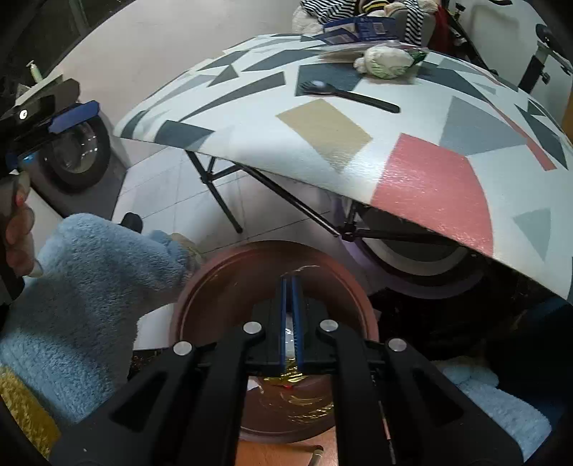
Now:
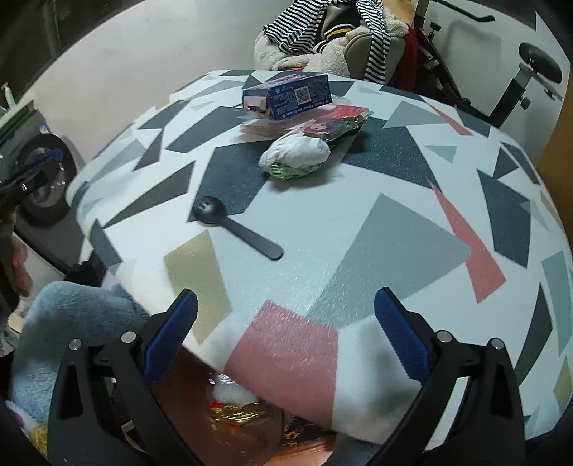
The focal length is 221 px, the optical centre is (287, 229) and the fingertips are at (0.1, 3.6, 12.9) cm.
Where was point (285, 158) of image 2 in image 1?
[382, 58]
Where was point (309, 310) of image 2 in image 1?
[439, 142]
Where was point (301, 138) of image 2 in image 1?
[390, 48]
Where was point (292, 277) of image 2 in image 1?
[414, 124]
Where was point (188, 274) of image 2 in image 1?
[313, 122]
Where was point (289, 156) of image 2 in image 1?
[385, 56]
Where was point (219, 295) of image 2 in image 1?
[354, 131]
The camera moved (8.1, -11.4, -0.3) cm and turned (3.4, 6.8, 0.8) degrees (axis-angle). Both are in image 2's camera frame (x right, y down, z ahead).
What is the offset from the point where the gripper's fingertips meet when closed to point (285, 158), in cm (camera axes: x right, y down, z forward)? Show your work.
In image 1: (382, 58)
Lens distortion: too large to triangulate
Depth by eye ≈ 19.2 cm
Right of the camera ≈ -0.1 cm
Down from the camera ≈ -6.4 cm
Offset = (right, down, depth) - fingertips = (-0.1, -6.4, 19.2) - (0.1, 3.6, 12.9) = (-0.2, -10.0, 6.3) cm
If I closed now, would that point be between the fingertips? no
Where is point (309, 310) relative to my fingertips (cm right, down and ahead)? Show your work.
In image 1: (439, 142)
Lens distortion: too large to triangulate
Depth by eye ≈ 14.4 cm
Right of the camera ≈ 1.5 cm
Down from the camera ≈ 5.5 cm
Offset = (right, down, depth) - fingertips = (1.5, 5.5, 14.4) - (0.1, 3.6, 12.9) = (1.4, 1.9, 1.5) cm
If I closed now, would that point be between the fingertips? no
